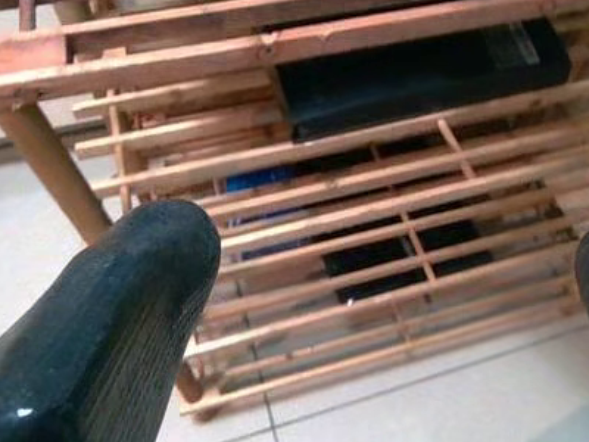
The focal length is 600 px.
Seen from the camera, the spot at pixel (273, 363) lies at a depth of 776 millimetres.
The spot at pixel (199, 9) sits 293 millimetres from the camera.
The distance of the spot at pixel (564, 345) from the spot at pixel (436, 344) is about 184 millimetres.
The image puts the spot at pixel (502, 324) at a depth of 815 millimetres.
Along the camera's viewing axis, the spot at pixel (564, 345) is 811 millimetres out.
